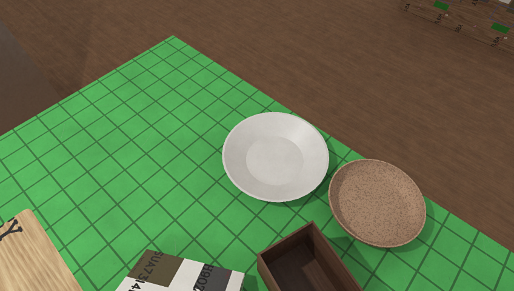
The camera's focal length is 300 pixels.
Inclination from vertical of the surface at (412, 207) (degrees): 41
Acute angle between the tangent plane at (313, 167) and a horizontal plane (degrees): 32
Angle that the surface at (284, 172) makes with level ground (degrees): 0
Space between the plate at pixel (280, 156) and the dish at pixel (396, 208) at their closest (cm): 1.0
